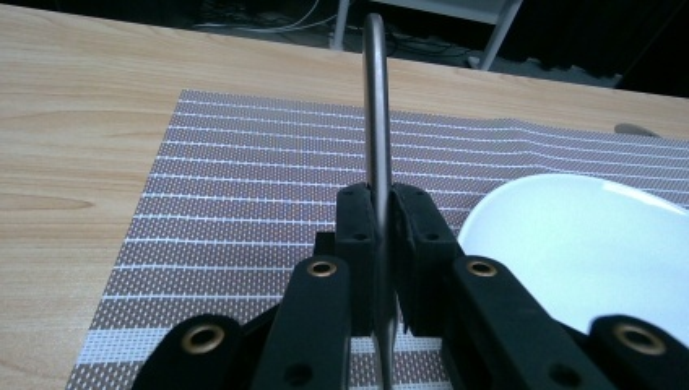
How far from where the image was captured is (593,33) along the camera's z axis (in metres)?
1.90

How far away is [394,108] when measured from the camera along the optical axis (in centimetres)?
25.1

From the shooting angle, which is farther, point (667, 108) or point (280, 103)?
point (667, 108)

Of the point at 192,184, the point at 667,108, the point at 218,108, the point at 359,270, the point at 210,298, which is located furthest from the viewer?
the point at 667,108

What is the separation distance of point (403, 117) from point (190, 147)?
0.14m

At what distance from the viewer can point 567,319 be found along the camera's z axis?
0.15 metres

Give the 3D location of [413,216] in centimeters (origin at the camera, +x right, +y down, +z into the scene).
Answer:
(1.7, 0.5, 8.6)

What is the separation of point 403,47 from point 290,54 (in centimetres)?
166.0

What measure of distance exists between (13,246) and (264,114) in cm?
13.3

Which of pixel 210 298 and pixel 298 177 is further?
pixel 298 177

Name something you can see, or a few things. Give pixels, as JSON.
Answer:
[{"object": "thin metal utensil", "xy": [374, 98]}]

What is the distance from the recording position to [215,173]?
0.18 metres

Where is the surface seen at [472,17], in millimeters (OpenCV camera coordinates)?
(555, -784, 1538)

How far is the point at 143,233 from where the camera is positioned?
150 millimetres

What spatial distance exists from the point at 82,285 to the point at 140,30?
8.22 inches

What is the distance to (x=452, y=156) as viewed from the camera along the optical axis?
224 mm

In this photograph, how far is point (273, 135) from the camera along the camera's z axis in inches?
8.15

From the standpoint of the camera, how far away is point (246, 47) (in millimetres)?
270
